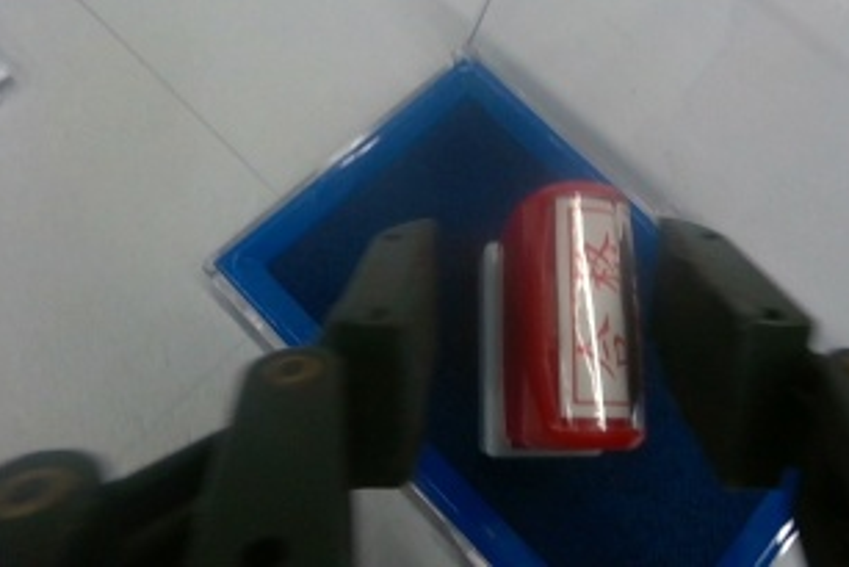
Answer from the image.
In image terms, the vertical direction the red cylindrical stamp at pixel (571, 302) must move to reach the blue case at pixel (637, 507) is down.
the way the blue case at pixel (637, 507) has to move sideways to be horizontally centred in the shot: left.
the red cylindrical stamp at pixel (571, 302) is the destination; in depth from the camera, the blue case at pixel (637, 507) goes closer
